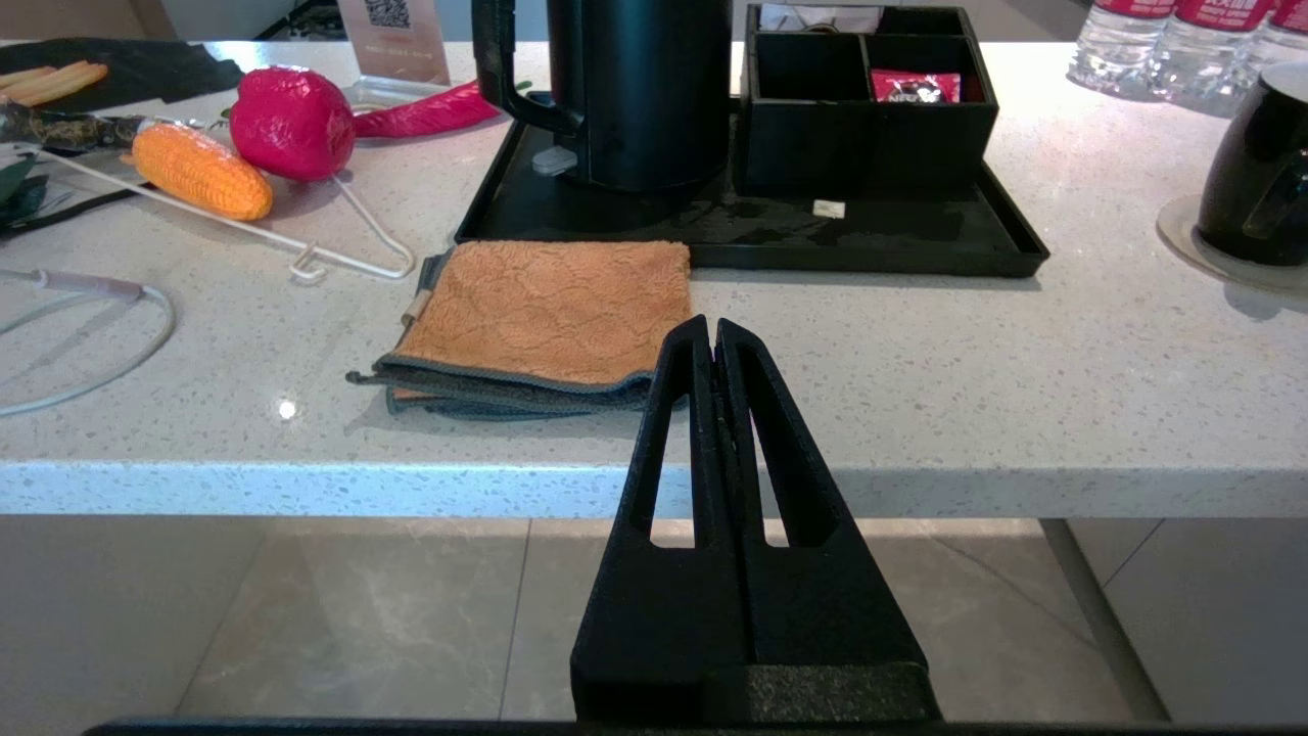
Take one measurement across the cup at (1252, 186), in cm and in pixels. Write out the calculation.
Physical size ≈ 10.4 cm
Endpoints: (1252, 87), (1252, 262)
Size in pixels = 262 − 87 = 175 px
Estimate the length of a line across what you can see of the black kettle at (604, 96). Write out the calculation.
Physical size ≈ 16.7 cm
Endpoints: (484, 96), (729, 96)
Size in pixels = 729 − 484 = 245 px
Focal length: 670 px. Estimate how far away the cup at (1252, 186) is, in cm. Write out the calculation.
Depth = focal length × physical size ÷ size in pixels = 670 × 10.4 ÷ 175 = 39.8 cm
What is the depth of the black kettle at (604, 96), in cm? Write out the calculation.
Depth = focal length × physical size ÷ size in pixels = 670 × 16.7 ÷ 245 = 45.7 cm
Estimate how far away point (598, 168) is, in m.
0.467
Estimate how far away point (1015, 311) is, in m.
0.384
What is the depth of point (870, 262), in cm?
40.6
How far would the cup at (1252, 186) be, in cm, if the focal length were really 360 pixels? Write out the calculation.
Depth = focal length × physical size ÷ size in pixels = 360 × 10.4 ÷ 175 = 21.4 cm
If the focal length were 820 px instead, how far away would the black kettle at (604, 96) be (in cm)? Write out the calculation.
Depth = focal length × physical size ÷ size in pixels = 820 × 16.7 ÷ 245 = 55.9 cm
